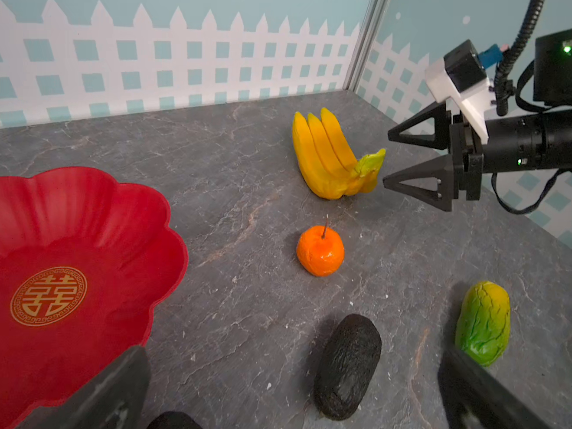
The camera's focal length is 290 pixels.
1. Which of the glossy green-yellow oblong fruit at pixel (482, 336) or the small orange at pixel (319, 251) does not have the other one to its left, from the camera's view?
the small orange
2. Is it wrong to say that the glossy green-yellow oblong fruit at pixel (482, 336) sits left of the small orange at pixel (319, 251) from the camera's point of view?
yes
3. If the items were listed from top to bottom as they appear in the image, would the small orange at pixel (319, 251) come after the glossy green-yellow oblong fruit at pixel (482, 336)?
no
